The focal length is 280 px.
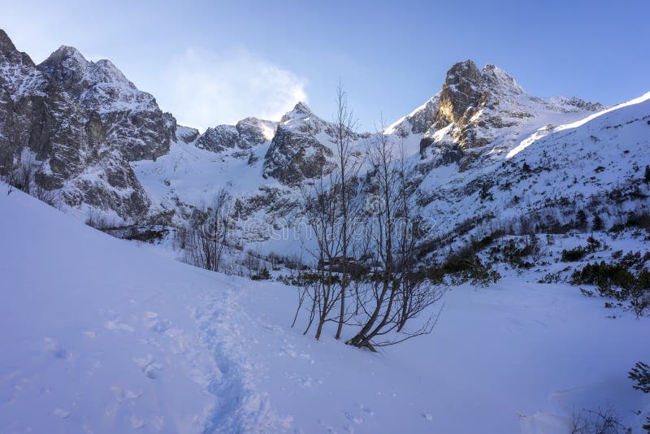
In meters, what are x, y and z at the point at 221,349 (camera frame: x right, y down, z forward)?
(-1.33, 1.70, 3.61)

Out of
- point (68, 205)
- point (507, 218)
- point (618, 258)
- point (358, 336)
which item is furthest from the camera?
point (68, 205)

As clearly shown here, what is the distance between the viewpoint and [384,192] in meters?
5.61

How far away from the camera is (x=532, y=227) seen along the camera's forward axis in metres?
24.2

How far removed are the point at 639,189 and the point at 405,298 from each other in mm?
26910

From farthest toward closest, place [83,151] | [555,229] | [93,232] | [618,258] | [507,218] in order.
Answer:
1. [83,151]
2. [507,218]
3. [555,229]
4. [618,258]
5. [93,232]

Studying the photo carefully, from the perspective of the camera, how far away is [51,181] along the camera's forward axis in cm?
5978

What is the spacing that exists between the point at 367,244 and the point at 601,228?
21.3 meters

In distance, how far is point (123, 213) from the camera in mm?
71875

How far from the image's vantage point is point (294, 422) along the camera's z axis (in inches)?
101

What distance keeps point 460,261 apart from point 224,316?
12734 millimetres

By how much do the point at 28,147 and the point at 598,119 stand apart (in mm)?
108339

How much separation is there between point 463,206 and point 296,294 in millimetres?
37575

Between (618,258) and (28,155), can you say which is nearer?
(618,258)

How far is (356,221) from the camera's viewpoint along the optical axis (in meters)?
6.12

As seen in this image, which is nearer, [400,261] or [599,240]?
[400,261]

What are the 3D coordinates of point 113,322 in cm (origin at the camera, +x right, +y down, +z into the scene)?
(-229, 114, 305)

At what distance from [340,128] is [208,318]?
4.38m

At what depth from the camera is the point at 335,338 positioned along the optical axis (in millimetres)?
5848

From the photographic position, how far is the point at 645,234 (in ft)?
36.5

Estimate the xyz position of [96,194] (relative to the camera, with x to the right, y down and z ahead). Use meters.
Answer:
(-54.58, -5.33, 67.12)

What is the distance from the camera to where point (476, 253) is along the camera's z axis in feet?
51.0

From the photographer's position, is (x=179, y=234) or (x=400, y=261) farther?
(x=179, y=234)
